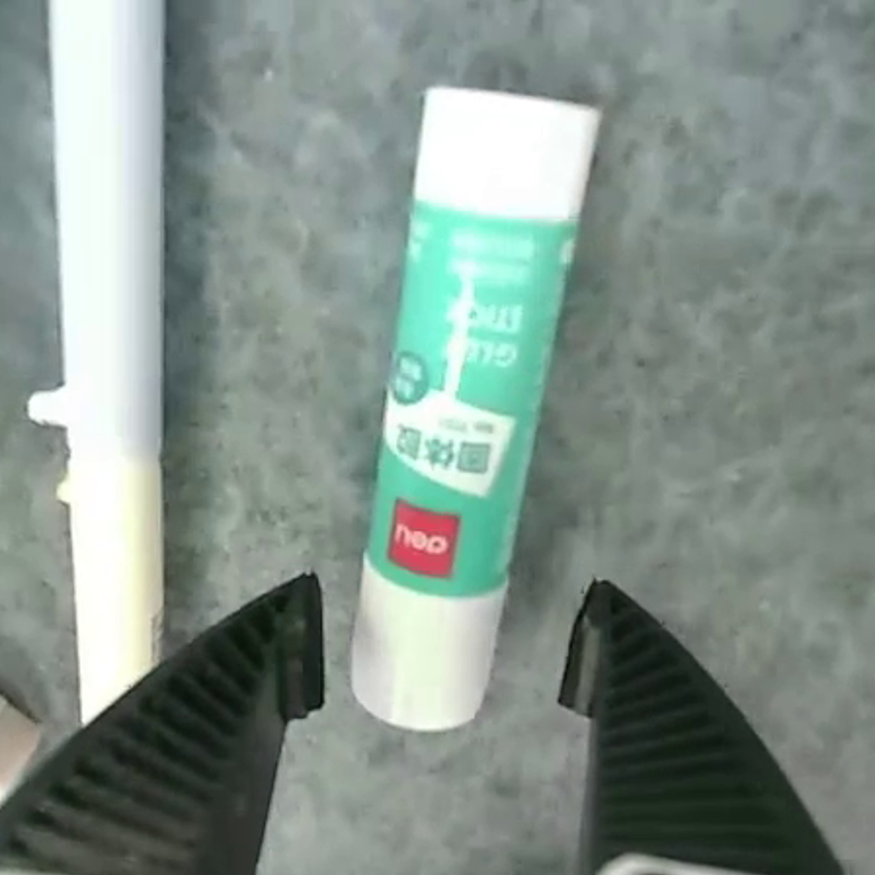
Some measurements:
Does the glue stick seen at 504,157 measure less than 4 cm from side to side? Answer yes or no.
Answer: yes
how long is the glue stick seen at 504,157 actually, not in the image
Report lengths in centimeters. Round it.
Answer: 8
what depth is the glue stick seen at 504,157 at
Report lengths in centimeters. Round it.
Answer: 10
